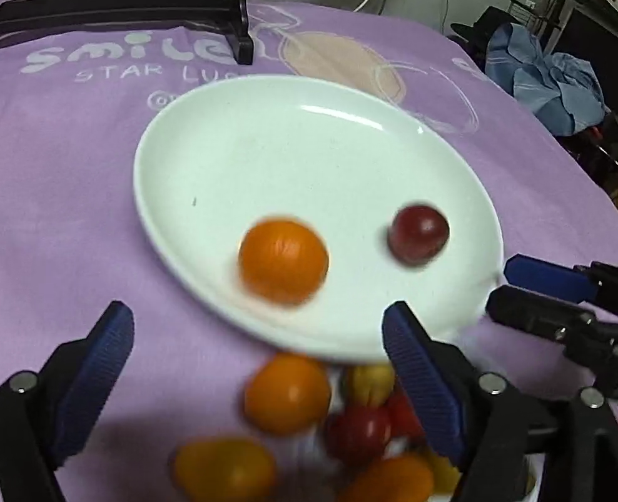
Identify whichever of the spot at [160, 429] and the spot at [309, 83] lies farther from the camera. The spot at [309, 83].
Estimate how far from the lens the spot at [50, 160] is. 22.3 centimeters.
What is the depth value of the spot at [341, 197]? 27.8 centimeters.
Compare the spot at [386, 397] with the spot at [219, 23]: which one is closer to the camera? The spot at [386, 397].
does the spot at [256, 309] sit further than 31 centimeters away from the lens No.
